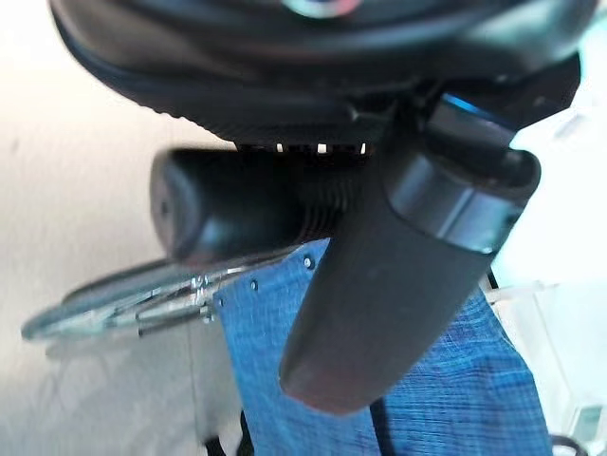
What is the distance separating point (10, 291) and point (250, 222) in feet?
2.456

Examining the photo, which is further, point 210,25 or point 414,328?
point 414,328

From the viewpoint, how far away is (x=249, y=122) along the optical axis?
5.9cm

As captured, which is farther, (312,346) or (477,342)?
(477,342)

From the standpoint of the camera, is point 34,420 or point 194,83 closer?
point 194,83

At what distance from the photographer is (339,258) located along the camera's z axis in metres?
0.063

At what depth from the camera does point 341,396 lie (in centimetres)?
7.2

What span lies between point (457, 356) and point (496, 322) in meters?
0.033

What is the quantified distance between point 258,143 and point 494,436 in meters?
0.224

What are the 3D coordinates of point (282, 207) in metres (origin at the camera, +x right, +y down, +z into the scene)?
(-0.008, -0.007, 0.067)

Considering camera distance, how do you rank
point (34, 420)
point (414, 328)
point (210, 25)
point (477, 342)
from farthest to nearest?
point (34, 420)
point (477, 342)
point (414, 328)
point (210, 25)

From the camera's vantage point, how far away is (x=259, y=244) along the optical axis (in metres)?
0.065

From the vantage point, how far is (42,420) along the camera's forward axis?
51.0 centimetres

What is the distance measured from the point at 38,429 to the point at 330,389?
0.730m

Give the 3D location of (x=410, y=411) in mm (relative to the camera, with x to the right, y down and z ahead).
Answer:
(71, 131, 217)

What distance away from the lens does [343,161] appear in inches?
3.03

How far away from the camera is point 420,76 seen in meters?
0.048

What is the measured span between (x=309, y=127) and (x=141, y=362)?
2.473 ft

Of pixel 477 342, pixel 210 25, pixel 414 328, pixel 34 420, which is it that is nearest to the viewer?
pixel 210 25

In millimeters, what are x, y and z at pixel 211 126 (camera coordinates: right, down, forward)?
(-23, -24, 63)

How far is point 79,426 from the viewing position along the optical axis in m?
0.540

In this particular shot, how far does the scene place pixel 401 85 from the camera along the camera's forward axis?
0.164ft

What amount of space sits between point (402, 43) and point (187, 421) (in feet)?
2.691
